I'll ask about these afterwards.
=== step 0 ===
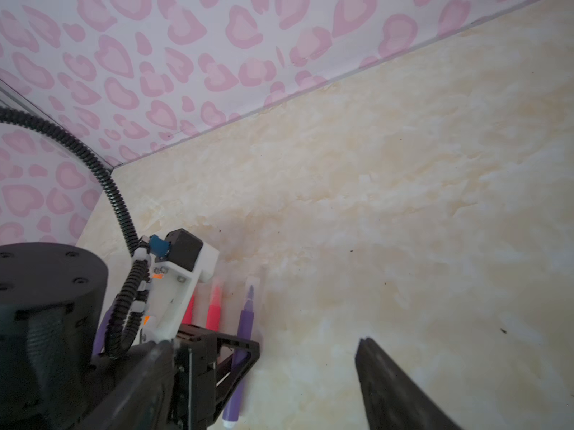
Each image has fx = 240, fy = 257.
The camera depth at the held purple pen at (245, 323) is 10 inches.
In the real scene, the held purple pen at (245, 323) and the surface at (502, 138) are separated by 13 inches, point to point.
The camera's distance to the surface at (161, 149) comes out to 24 inches.
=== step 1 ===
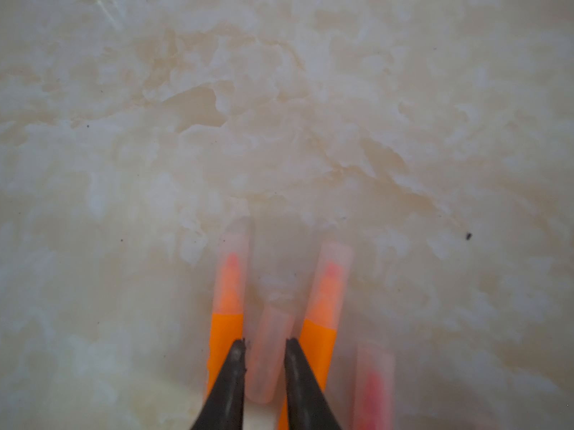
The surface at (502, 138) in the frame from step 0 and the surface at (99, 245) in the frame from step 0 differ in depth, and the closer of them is the surface at (502, 138) in the frame from step 0.
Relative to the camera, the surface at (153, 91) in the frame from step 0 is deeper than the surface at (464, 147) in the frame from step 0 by 8 inches.
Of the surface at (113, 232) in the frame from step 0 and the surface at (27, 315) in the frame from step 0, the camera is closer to the surface at (27, 315) in the frame from step 0.
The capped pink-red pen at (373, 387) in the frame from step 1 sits 4 inches from the camera.
